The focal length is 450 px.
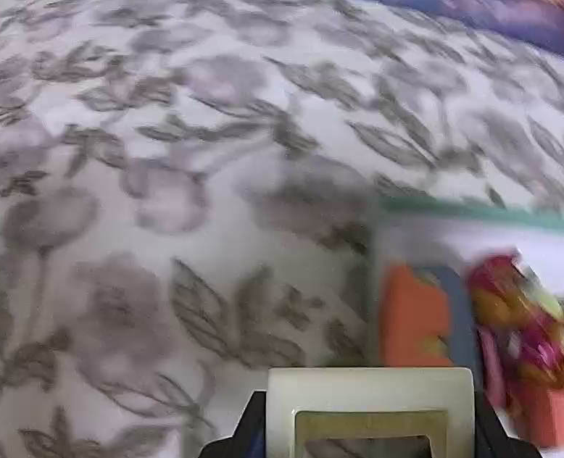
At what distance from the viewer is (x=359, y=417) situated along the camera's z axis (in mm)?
92

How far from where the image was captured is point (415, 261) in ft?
0.783

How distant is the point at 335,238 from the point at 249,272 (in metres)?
0.052

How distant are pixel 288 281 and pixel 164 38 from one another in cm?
24.2

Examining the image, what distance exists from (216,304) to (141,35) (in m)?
0.254

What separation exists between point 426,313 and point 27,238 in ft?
0.745

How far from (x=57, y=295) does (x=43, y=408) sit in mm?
61

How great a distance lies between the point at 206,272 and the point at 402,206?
11.1cm

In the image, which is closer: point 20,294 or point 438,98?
point 20,294

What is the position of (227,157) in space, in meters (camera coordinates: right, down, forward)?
(-0.034, -0.044, 0.273)

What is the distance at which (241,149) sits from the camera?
277 mm

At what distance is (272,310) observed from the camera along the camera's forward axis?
0.222 meters

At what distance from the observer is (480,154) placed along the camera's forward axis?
29.3cm

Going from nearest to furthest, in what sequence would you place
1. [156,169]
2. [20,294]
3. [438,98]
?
1. [20,294]
2. [156,169]
3. [438,98]

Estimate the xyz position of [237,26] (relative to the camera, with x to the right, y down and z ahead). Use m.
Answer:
(-0.044, -0.173, 0.354)

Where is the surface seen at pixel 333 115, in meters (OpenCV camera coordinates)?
(0.033, -0.079, 0.300)

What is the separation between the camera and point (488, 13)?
15.00 inches

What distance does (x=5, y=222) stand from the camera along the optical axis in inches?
9.57

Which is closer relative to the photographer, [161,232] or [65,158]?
[161,232]

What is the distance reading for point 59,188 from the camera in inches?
10.14

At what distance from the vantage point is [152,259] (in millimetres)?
234

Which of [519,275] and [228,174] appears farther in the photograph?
[228,174]

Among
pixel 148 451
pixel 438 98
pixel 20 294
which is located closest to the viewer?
pixel 148 451
